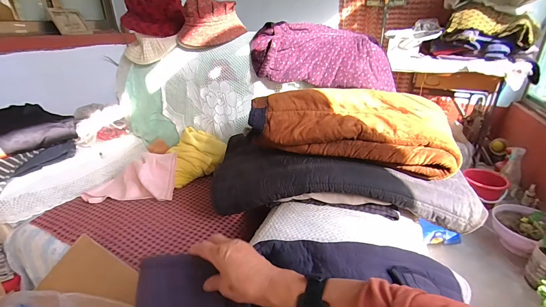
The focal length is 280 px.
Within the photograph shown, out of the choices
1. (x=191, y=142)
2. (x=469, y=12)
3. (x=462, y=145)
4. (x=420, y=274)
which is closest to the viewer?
(x=420, y=274)

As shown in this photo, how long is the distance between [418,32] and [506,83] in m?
0.655

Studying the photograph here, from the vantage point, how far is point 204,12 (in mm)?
922

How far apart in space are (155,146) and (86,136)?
9.66 inches

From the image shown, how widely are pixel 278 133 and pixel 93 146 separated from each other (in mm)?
801

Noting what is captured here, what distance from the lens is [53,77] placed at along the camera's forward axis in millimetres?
1794

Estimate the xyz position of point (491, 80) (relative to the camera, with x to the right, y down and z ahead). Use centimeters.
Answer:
(144.4, -48.1, 183.1)

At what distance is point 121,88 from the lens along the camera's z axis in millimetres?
1181

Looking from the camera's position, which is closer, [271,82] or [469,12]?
[271,82]

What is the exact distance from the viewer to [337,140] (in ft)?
1.957

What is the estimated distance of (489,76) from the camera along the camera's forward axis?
1.791 metres

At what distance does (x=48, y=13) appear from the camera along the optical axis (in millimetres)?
1975

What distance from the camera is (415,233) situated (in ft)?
4.415

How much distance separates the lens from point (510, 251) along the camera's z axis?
4.329ft

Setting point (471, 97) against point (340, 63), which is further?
point (471, 97)

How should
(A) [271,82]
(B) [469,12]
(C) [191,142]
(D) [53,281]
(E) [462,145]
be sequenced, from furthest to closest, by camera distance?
1. (E) [462,145]
2. (B) [469,12]
3. (C) [191,142]
4. (A) [271,82]
5. (D) [53,281]

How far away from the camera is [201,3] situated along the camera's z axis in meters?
0.918

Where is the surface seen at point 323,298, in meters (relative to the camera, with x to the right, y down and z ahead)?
(0.057, 0.163, 0.312)

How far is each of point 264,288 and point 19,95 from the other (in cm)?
208.1

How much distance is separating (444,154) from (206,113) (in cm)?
77.3

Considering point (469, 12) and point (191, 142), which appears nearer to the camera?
point (191, 142)

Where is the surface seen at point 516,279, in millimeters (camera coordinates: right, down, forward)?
(1057, 548, 1203)

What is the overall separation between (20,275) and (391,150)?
3.515 ft
